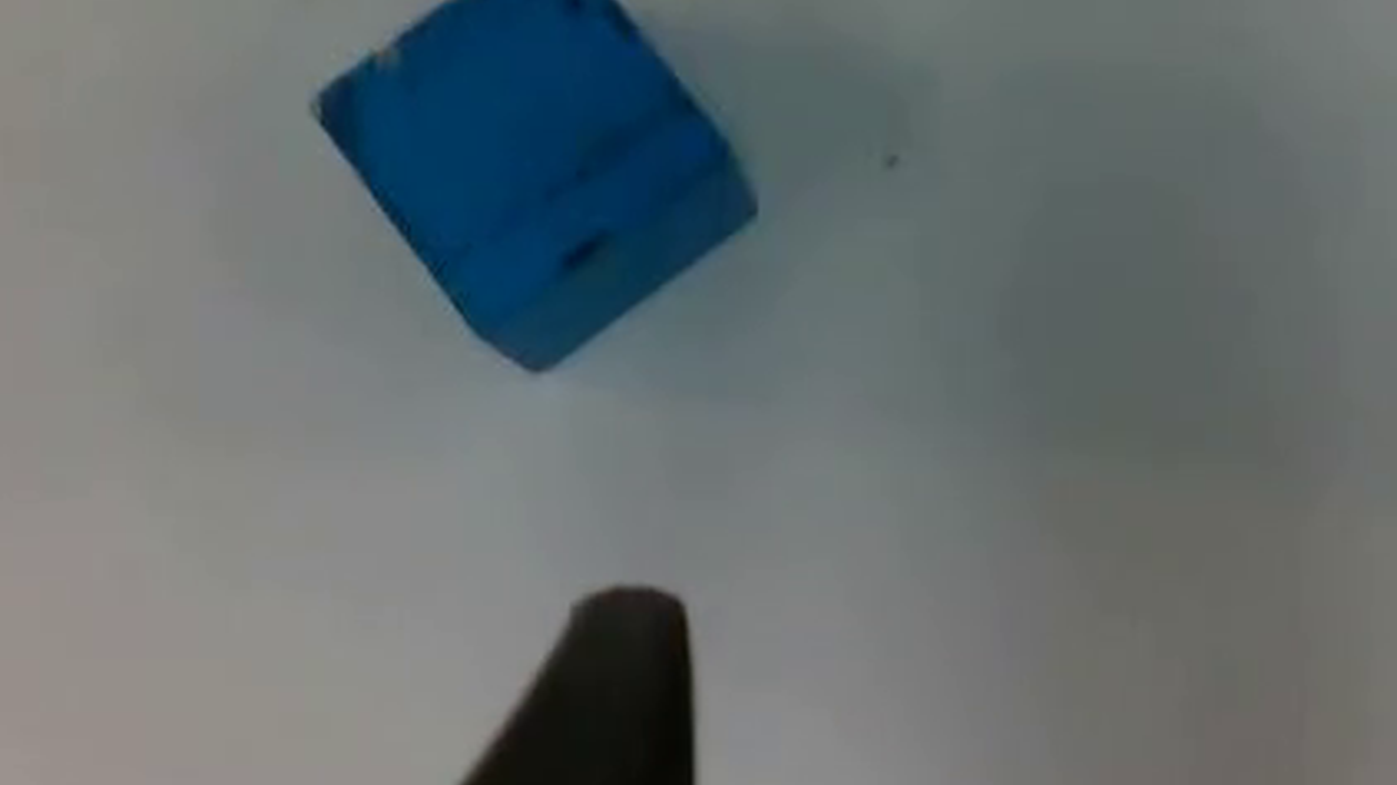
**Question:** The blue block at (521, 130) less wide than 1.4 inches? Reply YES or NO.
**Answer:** NO

